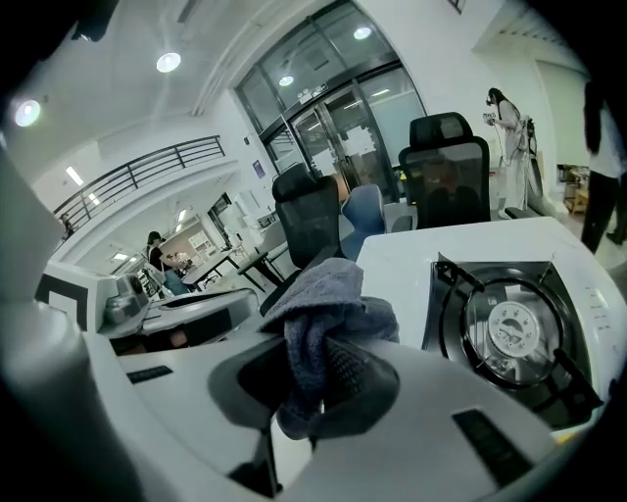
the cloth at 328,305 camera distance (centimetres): 9.2
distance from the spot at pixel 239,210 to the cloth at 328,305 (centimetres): 500.4
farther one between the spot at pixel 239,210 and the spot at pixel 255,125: spot at pixel 239,210
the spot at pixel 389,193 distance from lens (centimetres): 267.8
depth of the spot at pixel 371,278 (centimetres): 34.4
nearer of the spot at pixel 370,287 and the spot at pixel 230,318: spot at pixel 230,318
